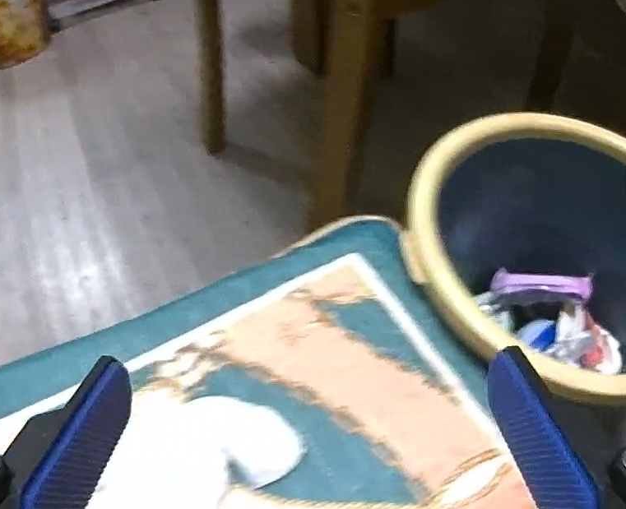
> At what distance from the camera does pixel (158, 261) appear (centimetres)? Leave out the unit.
64.0
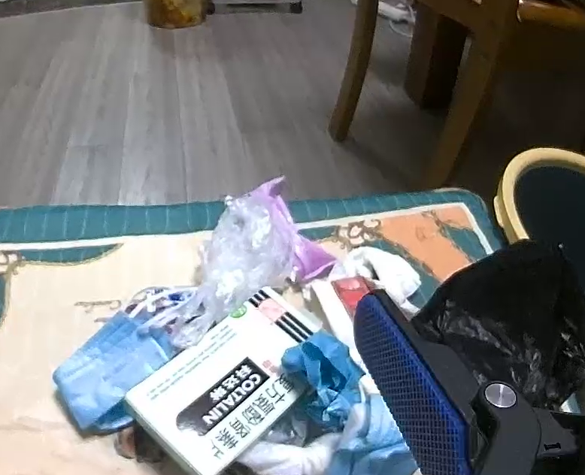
> At what distance from the camera does pixel (94, 443) appear (centimetres)? Leave out the unit.
26.3
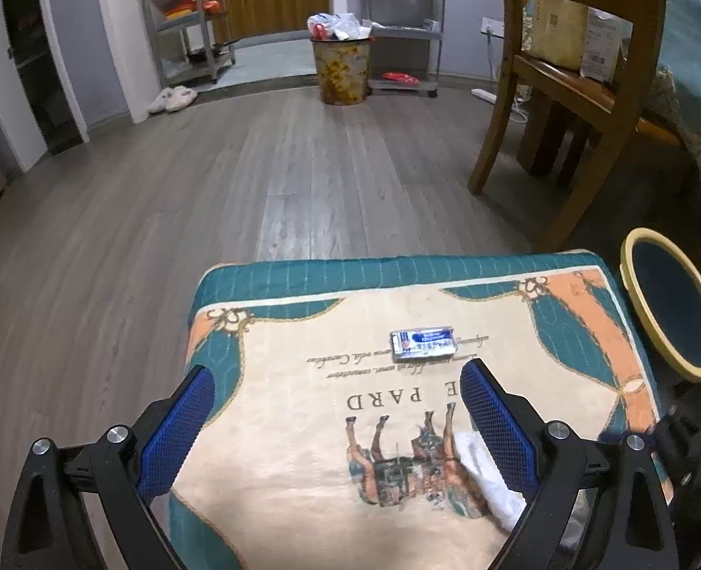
> At what distance from the camera does pixel (432, 366) appear (centimetres)? Leave out the unit.
26.6
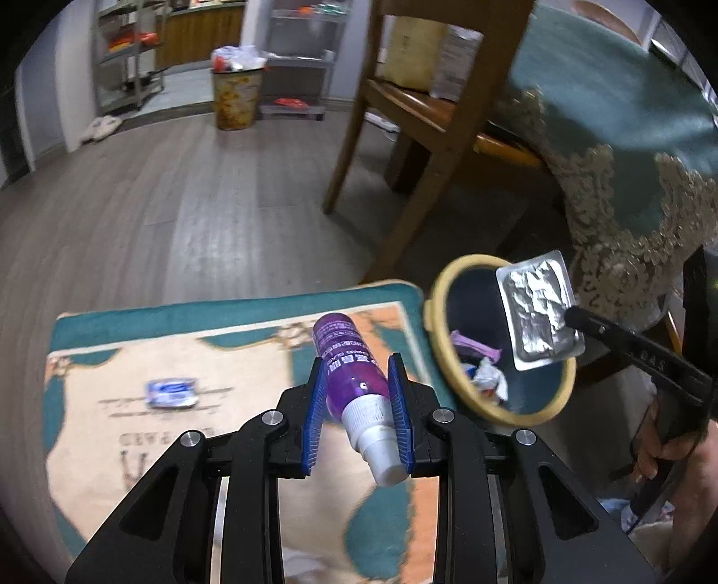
> At what distance from the camera does pixel (383, 356) appear (centimetres)? Leave out the unit.
29.6
